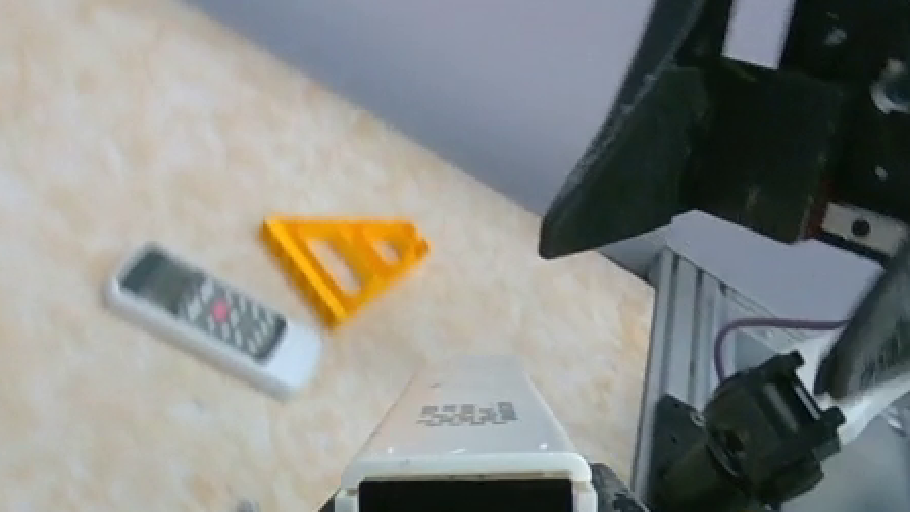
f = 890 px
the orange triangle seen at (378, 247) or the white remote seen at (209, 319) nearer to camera the white remote
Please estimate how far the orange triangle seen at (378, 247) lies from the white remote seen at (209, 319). 171 mm
